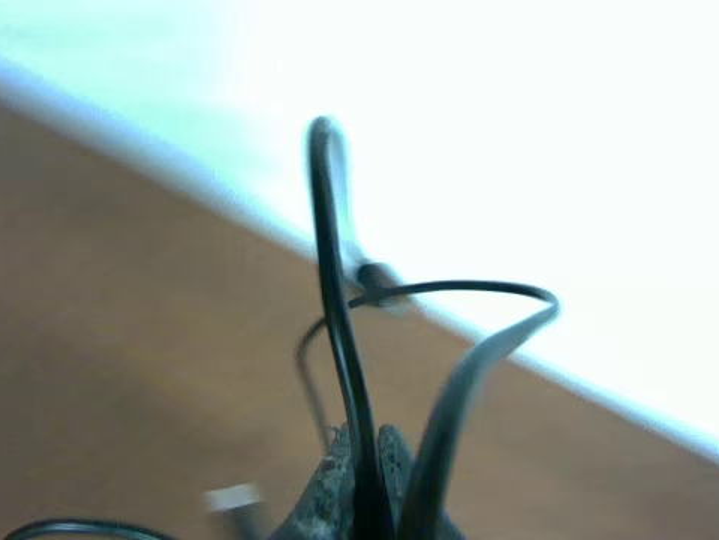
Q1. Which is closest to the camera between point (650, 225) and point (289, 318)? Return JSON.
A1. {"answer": "point (650, 225)"}

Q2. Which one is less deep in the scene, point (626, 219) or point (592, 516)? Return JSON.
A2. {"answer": "point (626, 219)"}

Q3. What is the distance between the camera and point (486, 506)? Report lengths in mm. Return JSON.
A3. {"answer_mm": 301}

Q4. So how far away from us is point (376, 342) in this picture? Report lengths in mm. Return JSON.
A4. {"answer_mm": 331}

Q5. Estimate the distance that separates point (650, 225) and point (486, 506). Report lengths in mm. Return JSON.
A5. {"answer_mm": 195}

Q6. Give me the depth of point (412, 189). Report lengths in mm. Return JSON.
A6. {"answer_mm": 331}

